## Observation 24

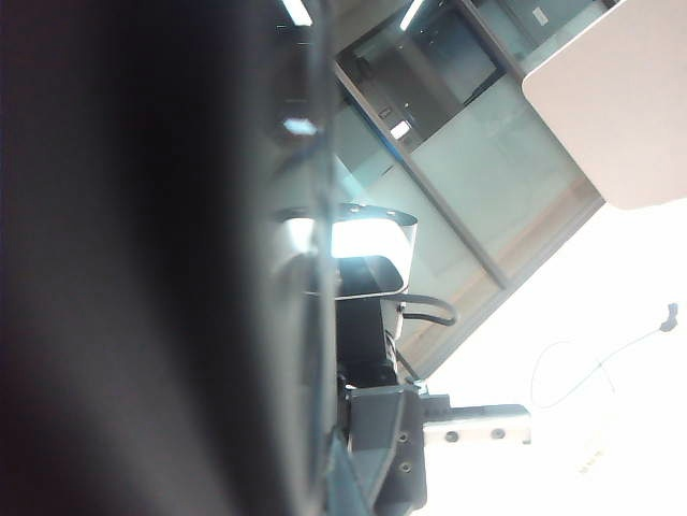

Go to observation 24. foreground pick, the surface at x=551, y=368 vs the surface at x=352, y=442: surface at x=352, y=442
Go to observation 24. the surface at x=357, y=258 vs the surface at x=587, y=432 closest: surface at x=357, y=258
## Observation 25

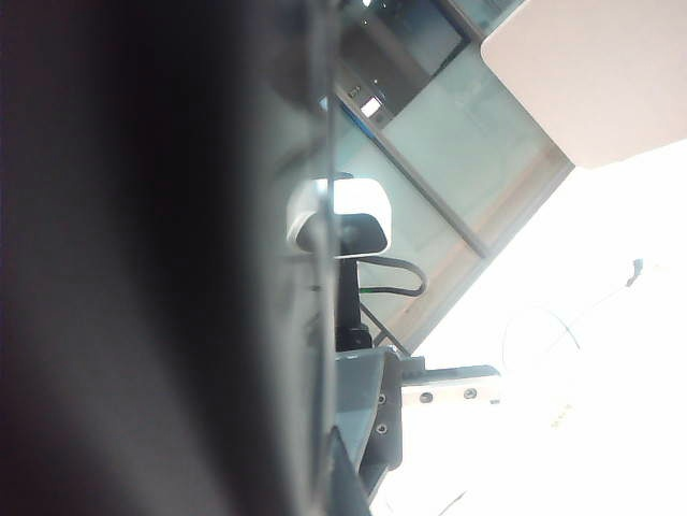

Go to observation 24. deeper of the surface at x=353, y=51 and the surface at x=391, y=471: surface at x=353, y=51
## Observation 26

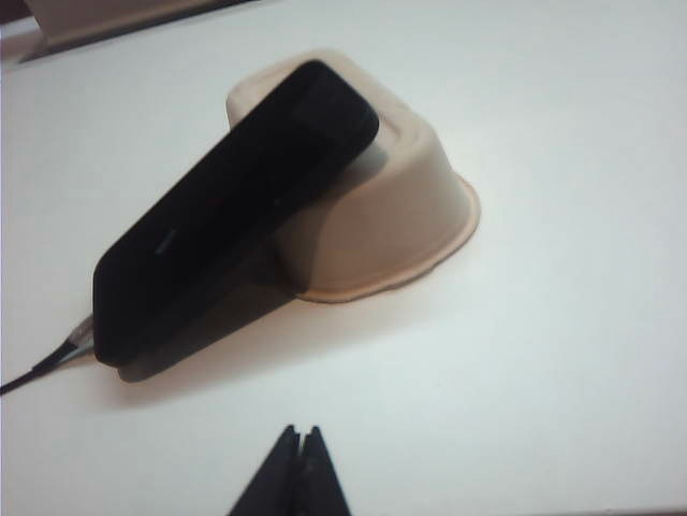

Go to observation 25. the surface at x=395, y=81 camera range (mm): 2320
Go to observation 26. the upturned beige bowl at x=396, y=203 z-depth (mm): 212
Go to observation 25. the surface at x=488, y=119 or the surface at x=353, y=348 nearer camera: surface at x=353, y=348
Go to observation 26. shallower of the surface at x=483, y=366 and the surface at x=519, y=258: surface at x=483, y=366
